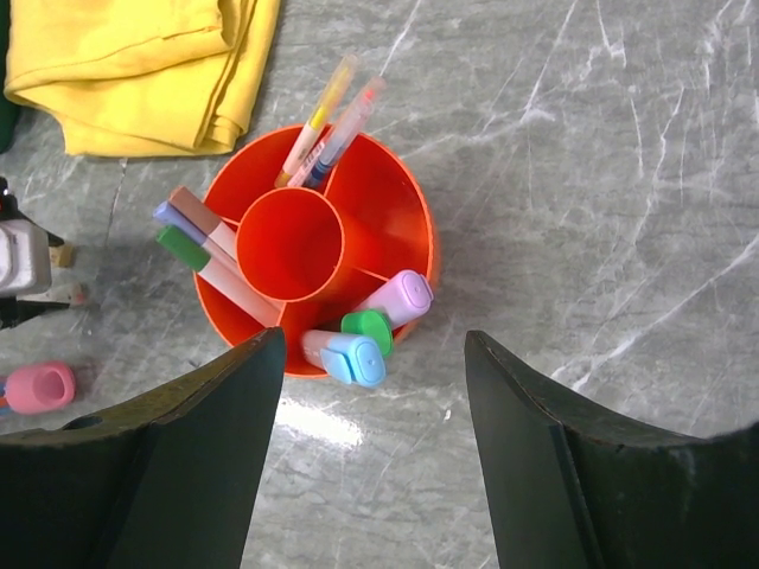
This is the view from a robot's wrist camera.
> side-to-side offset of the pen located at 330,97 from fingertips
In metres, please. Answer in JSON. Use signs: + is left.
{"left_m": 0.026}
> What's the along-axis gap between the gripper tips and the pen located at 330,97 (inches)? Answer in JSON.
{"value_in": 5.8}
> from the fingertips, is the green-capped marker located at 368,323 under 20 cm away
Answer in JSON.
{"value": true}
